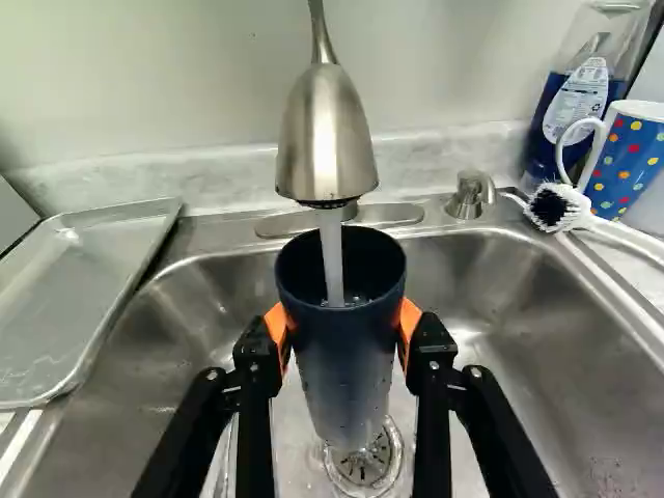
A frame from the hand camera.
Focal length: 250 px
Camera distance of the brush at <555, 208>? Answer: About 316 mm from the camera.
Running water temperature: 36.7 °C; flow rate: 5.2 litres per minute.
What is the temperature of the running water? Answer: The running water is at 36.7 °C.
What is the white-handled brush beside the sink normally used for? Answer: It is normally used for scrubbing dishes clean.
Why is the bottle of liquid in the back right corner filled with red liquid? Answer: It isn't red; the liquid is blue.
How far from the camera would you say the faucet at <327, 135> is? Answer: Roughly 111 mm from the viewpoint.
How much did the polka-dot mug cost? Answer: Can't tell from the photo.
